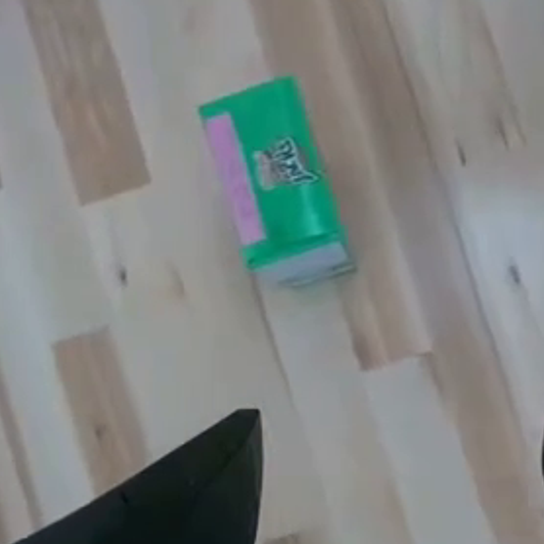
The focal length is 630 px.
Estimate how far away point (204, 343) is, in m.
0.38
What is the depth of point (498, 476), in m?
0.37
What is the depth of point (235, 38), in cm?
37.9
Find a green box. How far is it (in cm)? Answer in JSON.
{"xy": [259, 137], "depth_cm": 25.4}
